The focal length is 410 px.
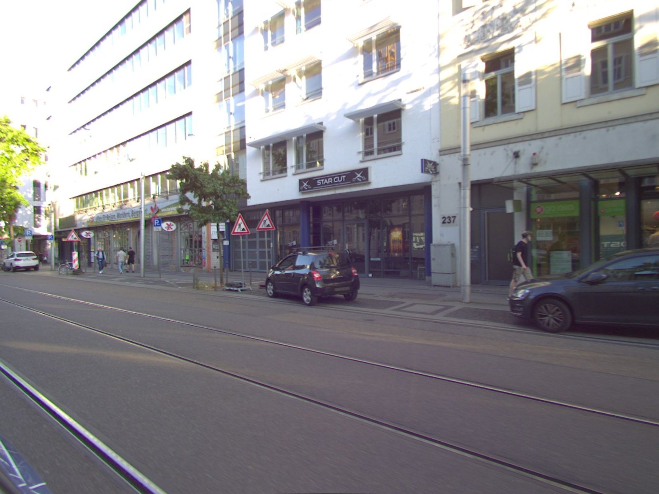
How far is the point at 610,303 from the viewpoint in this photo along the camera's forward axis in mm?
6915

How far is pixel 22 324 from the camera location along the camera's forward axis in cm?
869

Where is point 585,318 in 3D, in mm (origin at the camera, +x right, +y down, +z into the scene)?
(4481, 1222, 7200)

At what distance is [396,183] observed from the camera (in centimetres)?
1542

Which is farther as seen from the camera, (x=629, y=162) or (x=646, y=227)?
(x=646, y=227)

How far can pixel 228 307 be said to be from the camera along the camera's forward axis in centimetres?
1101

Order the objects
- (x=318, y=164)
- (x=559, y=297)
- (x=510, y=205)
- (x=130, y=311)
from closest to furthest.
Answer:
(x=559, y=297) → (x=130, y=311) → (x=510, y=205) → (x=318, y=164)

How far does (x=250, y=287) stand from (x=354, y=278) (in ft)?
21.5

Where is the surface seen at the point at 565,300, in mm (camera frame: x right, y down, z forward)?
(4271, 943, 7444)

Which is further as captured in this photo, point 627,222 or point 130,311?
point 627,222

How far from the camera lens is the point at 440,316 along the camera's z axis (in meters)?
9.47

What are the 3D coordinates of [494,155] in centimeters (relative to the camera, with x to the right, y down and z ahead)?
(521, -280, 1295)

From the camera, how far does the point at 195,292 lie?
1581 cm

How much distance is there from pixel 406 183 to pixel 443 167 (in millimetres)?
1532

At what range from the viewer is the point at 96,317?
31.2 ft

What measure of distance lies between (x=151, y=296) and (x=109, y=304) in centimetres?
254

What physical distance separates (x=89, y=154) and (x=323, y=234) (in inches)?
1102

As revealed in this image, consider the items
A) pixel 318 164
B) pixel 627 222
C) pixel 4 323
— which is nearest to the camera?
pixel 4 323

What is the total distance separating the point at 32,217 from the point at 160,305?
181 feet

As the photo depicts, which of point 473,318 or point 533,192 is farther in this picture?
point 533,192

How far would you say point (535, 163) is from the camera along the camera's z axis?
12188 millimetres

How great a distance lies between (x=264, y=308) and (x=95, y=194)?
32925mm

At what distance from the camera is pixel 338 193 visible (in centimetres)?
1739
